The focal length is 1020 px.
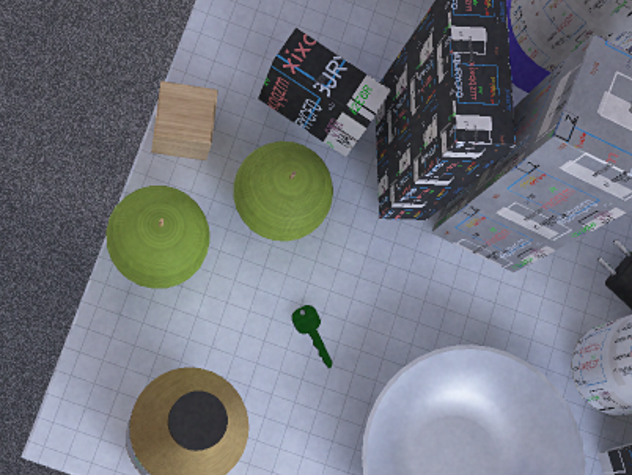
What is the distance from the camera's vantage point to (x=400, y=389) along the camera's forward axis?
0.684m

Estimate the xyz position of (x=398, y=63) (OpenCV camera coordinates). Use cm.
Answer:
(5.5, -11.7, 70.3)

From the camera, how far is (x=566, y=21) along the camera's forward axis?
2.278 feet

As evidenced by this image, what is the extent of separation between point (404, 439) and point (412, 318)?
8.6 centimetres

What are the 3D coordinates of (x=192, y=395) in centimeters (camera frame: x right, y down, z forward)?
(-6.3, 8.1, 51.4)

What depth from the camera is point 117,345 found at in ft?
2.230

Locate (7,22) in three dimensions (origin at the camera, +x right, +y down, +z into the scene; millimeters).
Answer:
(-518, -360, 1693)

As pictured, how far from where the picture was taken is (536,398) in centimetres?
70.1

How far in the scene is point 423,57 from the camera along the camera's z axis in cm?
64.8

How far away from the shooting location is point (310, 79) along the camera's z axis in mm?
679

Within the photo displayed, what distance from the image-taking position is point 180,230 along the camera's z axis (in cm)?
64.5

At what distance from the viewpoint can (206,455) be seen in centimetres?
53.4

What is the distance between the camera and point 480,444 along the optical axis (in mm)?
711
